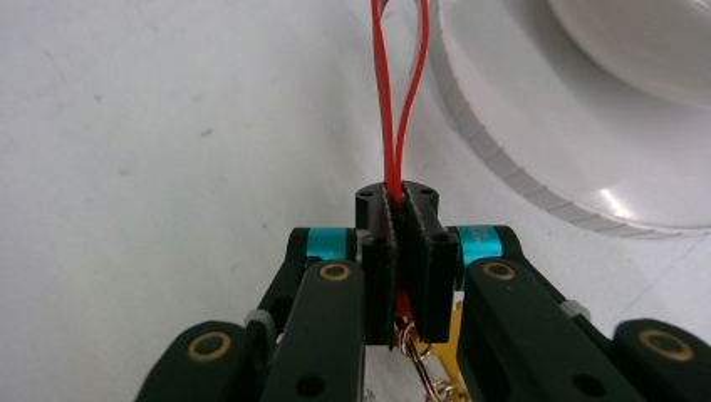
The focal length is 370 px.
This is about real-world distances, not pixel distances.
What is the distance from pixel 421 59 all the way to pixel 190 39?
0.092 meters

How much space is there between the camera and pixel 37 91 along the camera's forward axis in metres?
0.135

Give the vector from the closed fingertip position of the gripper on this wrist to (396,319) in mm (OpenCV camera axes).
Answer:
(2, 24, -20)

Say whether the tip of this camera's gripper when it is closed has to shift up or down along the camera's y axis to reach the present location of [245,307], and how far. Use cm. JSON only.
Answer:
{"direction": "down", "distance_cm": 3.0}

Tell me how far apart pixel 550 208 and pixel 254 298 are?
113 mm

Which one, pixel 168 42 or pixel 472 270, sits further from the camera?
pixel 168 42

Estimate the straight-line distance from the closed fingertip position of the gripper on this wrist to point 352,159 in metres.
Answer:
0.035

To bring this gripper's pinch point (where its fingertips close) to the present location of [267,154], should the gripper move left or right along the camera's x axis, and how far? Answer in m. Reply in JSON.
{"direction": "left", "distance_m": 0.042}

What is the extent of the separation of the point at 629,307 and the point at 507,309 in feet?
0.349

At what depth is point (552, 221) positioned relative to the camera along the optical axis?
13.8cm

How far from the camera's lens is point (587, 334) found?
2.44 inches

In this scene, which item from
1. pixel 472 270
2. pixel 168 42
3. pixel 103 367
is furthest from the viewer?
pixel 168 42

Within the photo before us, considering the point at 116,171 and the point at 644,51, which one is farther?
the point at 116,171

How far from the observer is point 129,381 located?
11.9 cm

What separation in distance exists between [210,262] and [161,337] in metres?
0.029

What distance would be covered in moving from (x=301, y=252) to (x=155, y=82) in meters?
0.100

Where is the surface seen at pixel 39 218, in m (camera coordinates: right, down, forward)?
(-0.111, 0.006, 0.127)

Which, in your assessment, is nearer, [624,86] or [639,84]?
[639,84]

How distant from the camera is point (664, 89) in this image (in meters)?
0.108

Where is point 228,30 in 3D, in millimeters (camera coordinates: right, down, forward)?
(-50, -68, 145)

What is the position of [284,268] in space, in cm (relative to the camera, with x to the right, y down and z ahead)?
(-1.6, 1.6, 8.4)

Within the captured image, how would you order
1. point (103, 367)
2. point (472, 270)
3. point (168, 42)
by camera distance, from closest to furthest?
point (472, 270) < point (103, 367) < point (168, 42)

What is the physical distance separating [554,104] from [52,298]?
189 mm

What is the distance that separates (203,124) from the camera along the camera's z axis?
0.450 ft

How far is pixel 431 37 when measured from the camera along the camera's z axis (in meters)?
0.144

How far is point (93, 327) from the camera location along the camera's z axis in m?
0.122

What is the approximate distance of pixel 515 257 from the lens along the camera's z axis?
8.2cm
